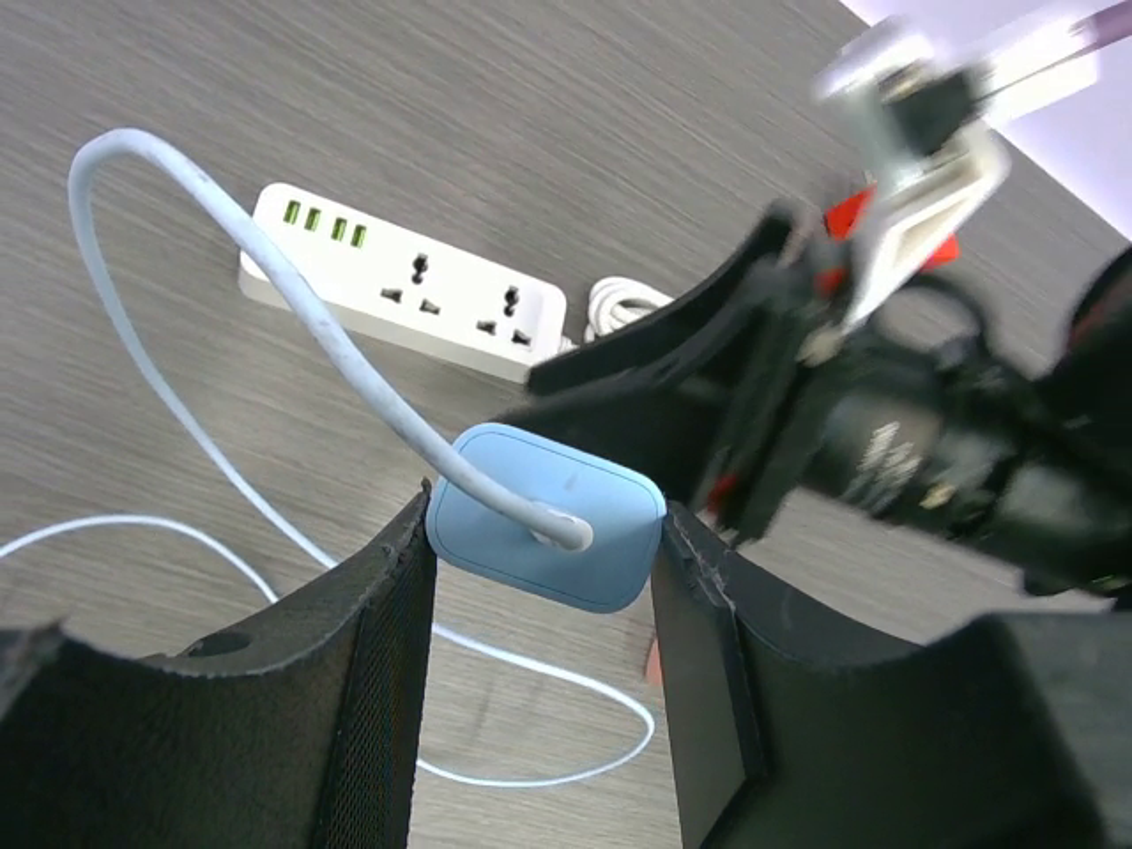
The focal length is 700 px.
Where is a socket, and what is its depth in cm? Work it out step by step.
Position in the image: (398, 287)
Endpoints: (383, 341), (423, 235)
Apparent size = √((423 − 383)² + (341 − 235)²) = 113 px
Actual size ≈ 5.6 cm
Depth = focal length × actual size ÷ apparent size = 700 × 5.6 ÷ 113 = 34.7 cm
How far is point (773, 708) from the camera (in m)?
0.066
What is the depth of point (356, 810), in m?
0.079
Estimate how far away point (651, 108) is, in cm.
45.8
